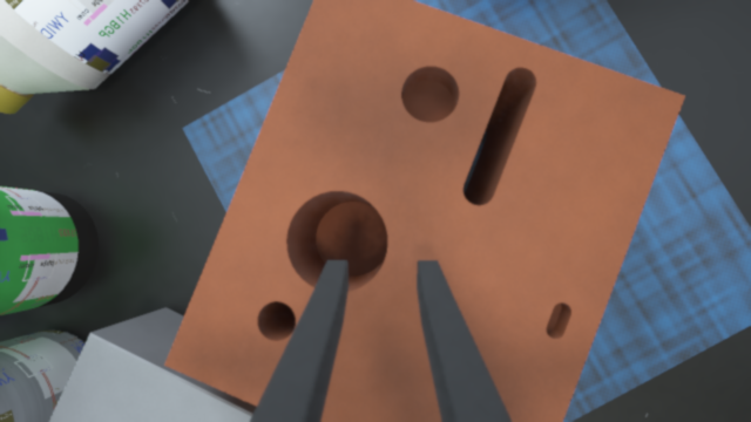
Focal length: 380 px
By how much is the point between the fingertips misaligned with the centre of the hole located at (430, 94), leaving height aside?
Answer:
2.6 inches
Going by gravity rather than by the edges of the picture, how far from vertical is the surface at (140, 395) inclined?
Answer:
90 degrees
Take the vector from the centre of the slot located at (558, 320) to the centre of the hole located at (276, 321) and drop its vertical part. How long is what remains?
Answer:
4.0 inches
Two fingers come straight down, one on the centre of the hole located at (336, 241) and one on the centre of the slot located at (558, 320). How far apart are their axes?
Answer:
3.3 inches
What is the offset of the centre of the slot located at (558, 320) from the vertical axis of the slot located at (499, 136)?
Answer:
2.7 inches
